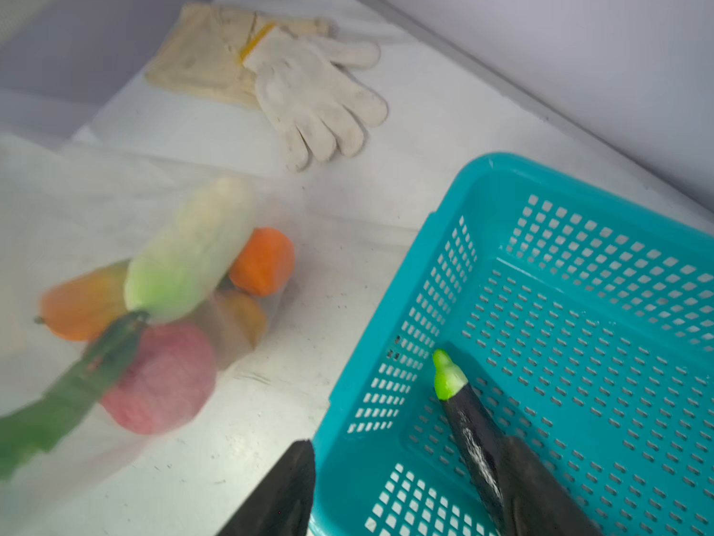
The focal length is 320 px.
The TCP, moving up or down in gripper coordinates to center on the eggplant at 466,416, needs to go 12.5 centimeters down.
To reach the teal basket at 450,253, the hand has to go right.
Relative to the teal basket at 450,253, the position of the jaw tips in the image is lower.
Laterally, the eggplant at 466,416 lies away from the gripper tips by 5.3 centimeters right.
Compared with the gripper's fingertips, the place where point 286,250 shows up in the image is higher.
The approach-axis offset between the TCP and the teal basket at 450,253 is 16.4 centimeters.
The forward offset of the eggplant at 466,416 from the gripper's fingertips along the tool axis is 11.9 centimeters.
